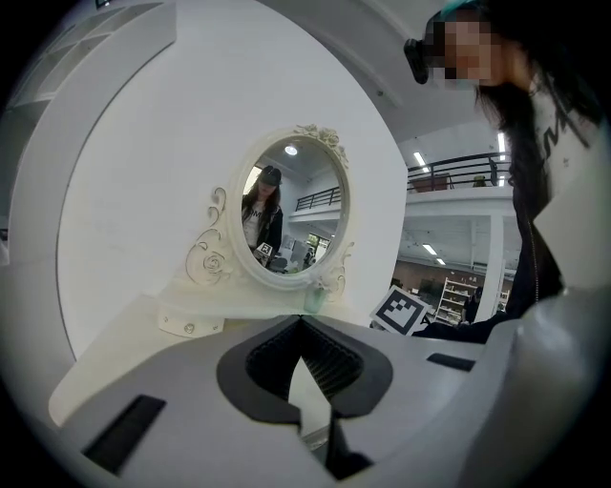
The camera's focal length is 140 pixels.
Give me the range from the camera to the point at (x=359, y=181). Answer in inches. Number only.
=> 26.4
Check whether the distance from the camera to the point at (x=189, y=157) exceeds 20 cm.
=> yes
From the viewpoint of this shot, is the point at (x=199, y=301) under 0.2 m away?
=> no
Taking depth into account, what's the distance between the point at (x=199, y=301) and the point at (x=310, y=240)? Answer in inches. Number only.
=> 18.1
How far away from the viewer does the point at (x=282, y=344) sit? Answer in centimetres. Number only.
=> 8.1
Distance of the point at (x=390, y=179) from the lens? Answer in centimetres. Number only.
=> 87.5
